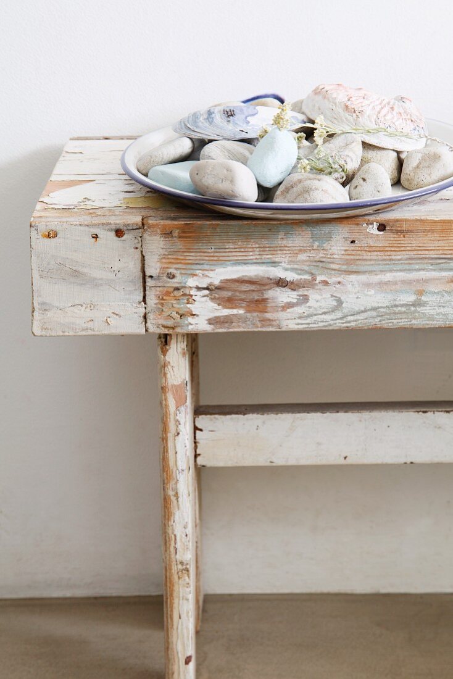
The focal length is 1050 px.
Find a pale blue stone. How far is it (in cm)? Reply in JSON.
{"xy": [274, 157], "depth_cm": 95.4}
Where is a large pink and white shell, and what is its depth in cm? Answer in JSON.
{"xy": [367, 114], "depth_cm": 102.9}
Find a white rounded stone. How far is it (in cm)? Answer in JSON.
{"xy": [310, 189], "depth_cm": 92.6}
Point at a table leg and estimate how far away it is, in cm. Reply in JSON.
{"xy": [197, 486], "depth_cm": 127.5}
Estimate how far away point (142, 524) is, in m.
1.42
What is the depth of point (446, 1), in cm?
122.0
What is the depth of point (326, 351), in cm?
134.9
